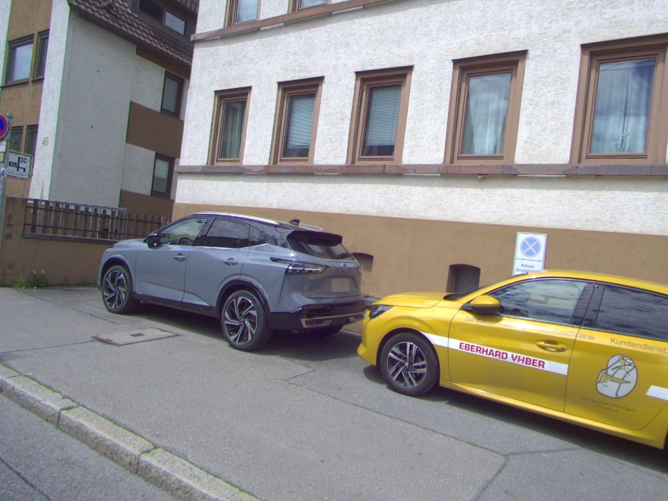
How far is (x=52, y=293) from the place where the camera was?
8.29 metres

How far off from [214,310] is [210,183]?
4.86 m

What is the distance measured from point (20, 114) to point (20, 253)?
30.2 feet

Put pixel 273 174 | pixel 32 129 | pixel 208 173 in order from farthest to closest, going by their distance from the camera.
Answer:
pixel 32 129, pixel 208 173, pixel 273 174

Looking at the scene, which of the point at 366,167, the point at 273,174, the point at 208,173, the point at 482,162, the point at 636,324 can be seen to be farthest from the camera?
the point at 208,173

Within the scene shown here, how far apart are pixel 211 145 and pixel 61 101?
685 cm

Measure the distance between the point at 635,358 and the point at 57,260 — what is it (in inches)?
373

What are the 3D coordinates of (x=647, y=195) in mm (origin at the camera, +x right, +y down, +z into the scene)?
(3919, -662, 5341)

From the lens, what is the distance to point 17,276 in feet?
27.8

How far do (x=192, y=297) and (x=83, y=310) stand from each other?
213 centimetres

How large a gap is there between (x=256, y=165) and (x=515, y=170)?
5020 millimetres

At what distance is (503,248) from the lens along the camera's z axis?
629 centimetres

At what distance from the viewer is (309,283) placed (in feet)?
17.6

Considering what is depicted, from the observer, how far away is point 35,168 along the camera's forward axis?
570 inches

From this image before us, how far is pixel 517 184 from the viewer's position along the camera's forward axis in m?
6.27

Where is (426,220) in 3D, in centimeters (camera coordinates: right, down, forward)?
(145, -45, 698)

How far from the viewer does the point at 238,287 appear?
584 cm

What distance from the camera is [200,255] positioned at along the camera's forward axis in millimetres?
6057

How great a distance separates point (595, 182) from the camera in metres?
5.70

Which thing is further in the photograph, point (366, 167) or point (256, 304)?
point (366, 167)

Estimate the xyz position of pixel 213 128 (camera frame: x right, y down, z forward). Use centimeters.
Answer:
(-258, -254, 1009)

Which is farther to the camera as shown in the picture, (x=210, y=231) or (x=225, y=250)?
(x=210, y=231)
